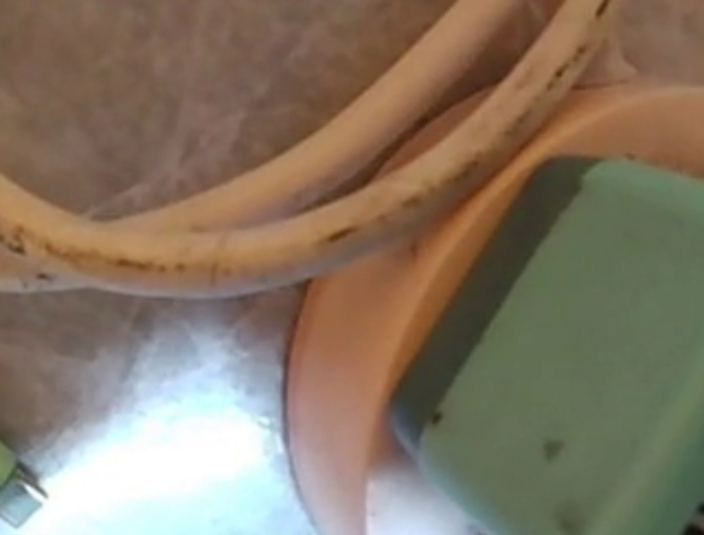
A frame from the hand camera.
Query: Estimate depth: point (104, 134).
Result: about 116 mm
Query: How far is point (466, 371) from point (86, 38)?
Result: about 63 mm
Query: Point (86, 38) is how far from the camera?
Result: about 112 mm
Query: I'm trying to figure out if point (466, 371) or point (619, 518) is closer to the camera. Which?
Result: point (619, 518)
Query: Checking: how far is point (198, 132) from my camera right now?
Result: about 121 mm
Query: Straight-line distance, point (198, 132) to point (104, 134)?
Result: about 13 mm
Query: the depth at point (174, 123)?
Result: about 120 mm
